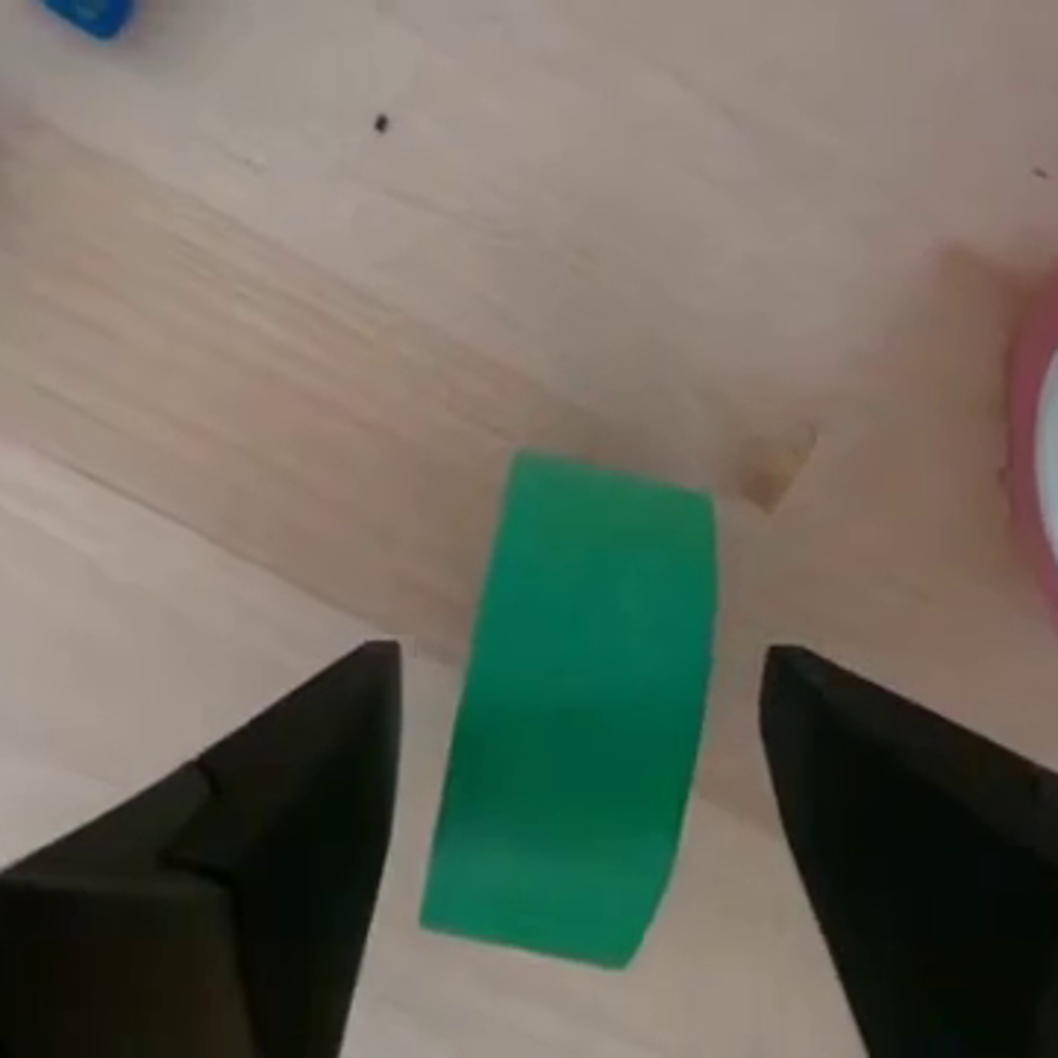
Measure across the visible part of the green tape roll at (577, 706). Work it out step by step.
True span ≈ 2.3 cm
Opposite edges: (464, 690), (701, 735)
Apparent span = √((701 - 464)² + (735 - 690)²) = 241 px
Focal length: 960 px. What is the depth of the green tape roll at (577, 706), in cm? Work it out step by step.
Depth = focal length · true span / apparent span = 960 · 2.3 / 241 = 9.2 cm
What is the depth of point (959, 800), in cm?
6.9
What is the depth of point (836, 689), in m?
0.092
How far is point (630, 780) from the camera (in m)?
0.092
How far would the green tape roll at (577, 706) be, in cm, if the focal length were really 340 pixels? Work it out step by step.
Depth = focal length · true span / apparent span = 340 · 2.3 / 241 = 3.2 cm
